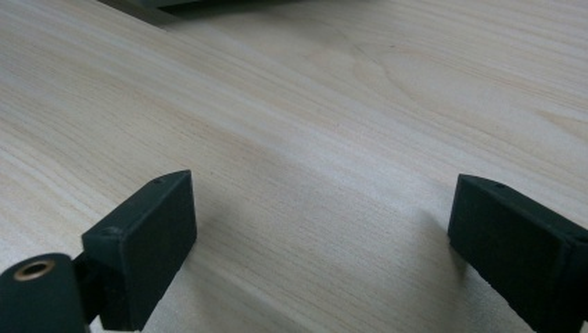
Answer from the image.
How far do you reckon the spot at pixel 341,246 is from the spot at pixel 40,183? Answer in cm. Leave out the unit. 8
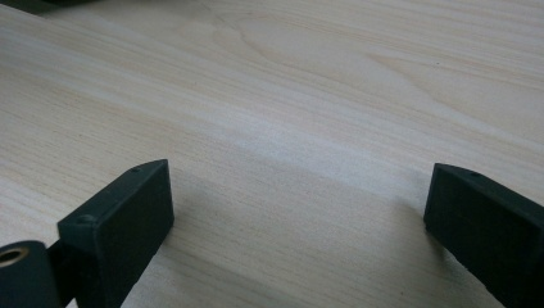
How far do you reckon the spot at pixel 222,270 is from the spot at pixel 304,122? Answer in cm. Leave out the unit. 5
